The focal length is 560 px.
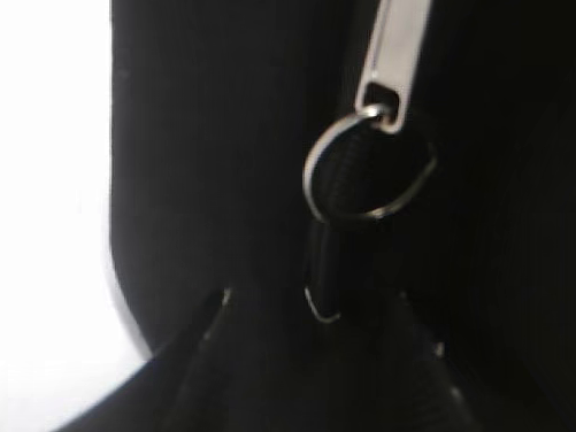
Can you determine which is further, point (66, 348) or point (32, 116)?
point (32, 116)

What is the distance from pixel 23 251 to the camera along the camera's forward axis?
0.22 meters

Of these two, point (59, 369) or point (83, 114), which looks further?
point (83, 114)

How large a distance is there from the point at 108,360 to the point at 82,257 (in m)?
0.05

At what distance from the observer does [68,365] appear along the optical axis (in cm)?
19.0

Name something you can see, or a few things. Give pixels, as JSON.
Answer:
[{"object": "zipper", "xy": [400, 47]}]

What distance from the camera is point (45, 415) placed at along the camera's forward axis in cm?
17.8

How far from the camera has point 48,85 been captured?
0.947ft

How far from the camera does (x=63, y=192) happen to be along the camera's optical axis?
240 millimetres

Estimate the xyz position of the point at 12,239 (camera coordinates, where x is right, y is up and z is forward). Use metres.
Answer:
(-0.105, -0.009, 0.222)

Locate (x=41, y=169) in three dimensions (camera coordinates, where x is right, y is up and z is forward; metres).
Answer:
(-0.106, 0.020, 0.247)

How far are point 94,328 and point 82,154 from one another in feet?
0.30

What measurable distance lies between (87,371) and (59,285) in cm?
3.8

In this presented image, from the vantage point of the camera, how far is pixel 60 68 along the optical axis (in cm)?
30.0

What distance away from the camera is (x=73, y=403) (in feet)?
0.59

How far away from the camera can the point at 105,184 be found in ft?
0.81

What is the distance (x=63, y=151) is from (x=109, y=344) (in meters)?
0.10
